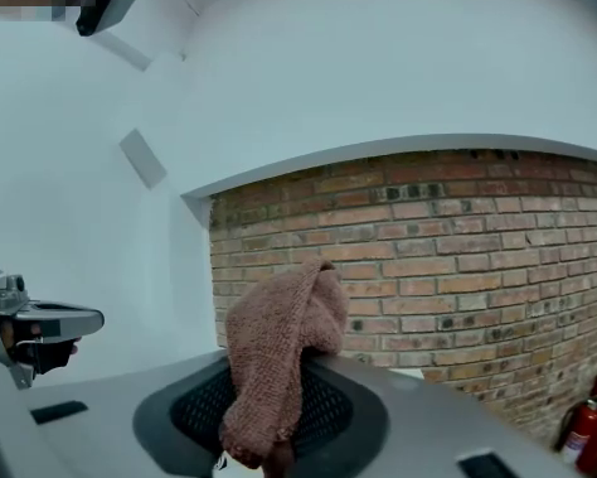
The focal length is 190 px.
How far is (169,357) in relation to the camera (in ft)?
1.73

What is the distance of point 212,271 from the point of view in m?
0.70

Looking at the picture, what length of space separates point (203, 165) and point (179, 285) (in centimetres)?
46.6

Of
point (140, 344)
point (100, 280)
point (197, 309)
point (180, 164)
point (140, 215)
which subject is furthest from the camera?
point (197, 309)

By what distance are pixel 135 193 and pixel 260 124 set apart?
1.650 ft

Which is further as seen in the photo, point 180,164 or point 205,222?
point 205,222

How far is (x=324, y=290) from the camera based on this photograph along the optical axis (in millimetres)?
93

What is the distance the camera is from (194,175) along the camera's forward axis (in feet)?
1.93

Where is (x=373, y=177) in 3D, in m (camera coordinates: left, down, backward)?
(-0.239, -0.196, -0.600)

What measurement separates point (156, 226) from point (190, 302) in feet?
1.11

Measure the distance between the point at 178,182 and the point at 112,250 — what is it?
342mm

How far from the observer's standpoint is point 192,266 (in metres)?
0.72

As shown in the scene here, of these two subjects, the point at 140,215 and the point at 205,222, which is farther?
the point at 205,222

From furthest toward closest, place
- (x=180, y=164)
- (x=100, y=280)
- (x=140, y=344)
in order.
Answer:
(x=180, y=164) → (x=140, y=344) → (x=100, y=280)

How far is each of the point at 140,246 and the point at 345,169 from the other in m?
0.74

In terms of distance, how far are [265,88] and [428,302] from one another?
83.2 cm

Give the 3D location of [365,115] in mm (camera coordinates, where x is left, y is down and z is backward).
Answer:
(-185, -325, -470)

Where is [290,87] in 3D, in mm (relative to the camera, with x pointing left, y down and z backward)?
(8, -478, -535)

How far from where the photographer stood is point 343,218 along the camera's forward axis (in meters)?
0.60

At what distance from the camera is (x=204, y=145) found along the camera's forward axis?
23.45 inches

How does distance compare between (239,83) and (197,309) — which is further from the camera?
(197,309)

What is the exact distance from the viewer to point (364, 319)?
0.54 metres

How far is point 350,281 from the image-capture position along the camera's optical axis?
1.874 ft
